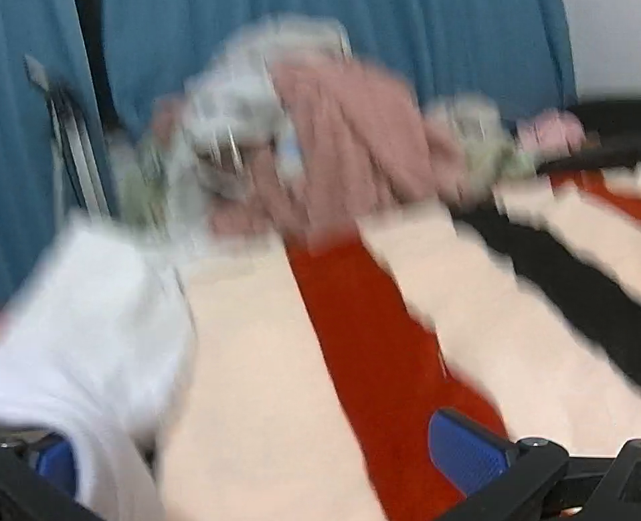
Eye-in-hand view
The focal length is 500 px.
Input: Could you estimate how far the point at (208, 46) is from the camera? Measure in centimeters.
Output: Roughly 139.3 centimeters from the viewpoint.
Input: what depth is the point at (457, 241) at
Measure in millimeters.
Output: Roughly 533 millimeters.
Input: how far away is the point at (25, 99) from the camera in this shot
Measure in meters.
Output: 1.367 meters from the camera.
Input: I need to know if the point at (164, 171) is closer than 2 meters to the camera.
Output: yes
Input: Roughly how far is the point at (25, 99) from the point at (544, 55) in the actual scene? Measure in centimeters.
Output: That's roughly 192.3 centimeters.
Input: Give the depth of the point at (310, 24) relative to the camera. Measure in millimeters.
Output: About 1517 millimeters.
